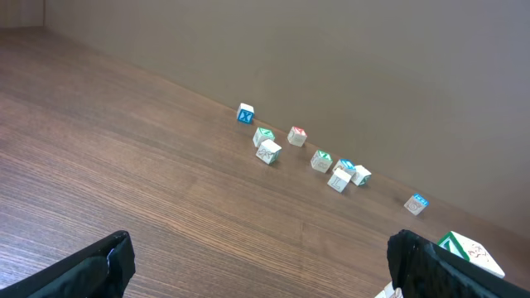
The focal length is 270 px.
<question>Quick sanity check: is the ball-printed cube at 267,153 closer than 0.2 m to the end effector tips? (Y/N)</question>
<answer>N</answer>
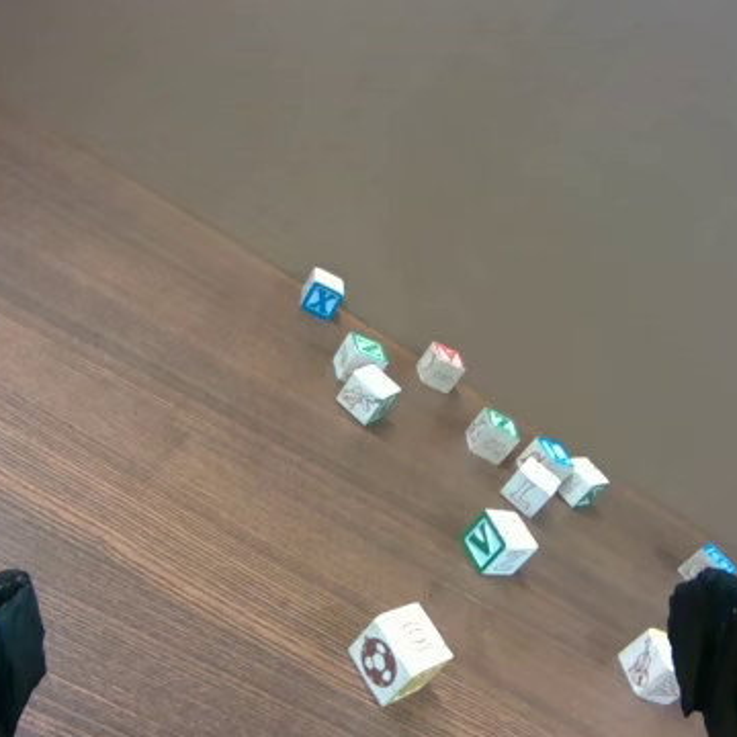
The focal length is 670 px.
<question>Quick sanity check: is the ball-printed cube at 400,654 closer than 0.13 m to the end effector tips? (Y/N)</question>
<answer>N</answer>
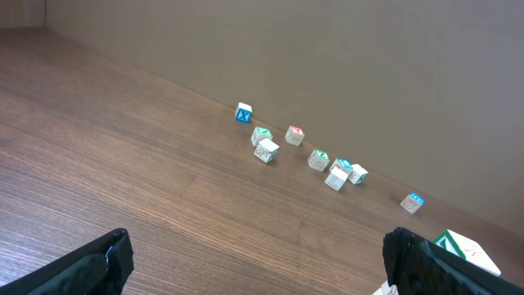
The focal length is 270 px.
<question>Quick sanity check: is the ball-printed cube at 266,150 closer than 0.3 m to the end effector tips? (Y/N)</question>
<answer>N</answer>
